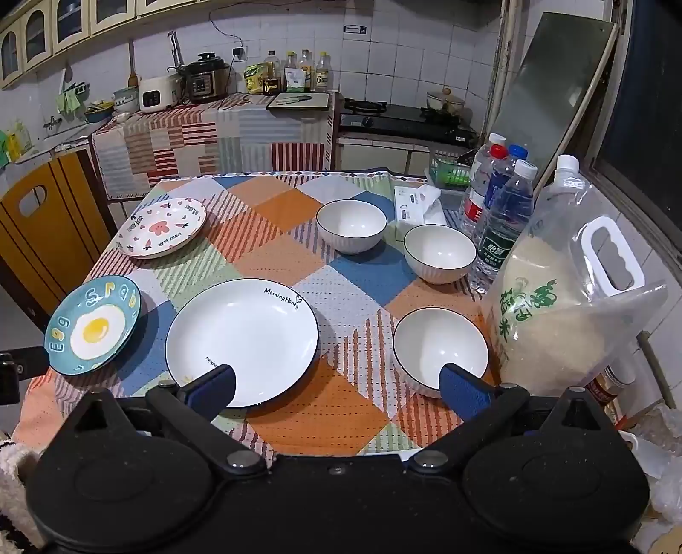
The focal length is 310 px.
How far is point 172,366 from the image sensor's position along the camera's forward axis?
1.123ft

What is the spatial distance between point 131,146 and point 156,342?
1413mm

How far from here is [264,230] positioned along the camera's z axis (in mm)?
578

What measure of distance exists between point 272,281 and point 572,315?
1.257 feet

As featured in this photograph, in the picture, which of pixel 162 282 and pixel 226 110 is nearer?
pixel 162 282

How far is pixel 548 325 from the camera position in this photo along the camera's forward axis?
11.10 inches

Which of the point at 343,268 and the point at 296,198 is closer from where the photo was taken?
the point at 343,268

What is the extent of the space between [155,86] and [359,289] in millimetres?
1573

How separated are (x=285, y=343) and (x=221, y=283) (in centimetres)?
13.1

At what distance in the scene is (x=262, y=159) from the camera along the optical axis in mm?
1376

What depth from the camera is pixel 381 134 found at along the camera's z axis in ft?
4.437

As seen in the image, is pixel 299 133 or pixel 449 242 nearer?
pixel 449 242

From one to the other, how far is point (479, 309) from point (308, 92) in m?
1.454

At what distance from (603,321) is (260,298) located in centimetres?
43.1

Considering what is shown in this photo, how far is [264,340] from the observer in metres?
0.404

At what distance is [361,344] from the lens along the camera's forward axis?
415 millimetres

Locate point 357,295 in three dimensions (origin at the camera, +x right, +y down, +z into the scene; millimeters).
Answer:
(28, -3, 477)

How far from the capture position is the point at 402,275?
0.511 m

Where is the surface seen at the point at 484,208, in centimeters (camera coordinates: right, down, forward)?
(23.9, -14.6, 47.0)

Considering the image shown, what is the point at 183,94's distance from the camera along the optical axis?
1.320 m

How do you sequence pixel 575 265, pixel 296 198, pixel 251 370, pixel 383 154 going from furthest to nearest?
pixel 383 154 → pixel 296 198 → pixel 251 370 → pixel 575 265

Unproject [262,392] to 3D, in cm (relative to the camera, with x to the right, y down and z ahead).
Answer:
(-8.7, 10.9, 34.7)

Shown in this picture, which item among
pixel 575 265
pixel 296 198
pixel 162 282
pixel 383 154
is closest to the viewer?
pixel 575 265
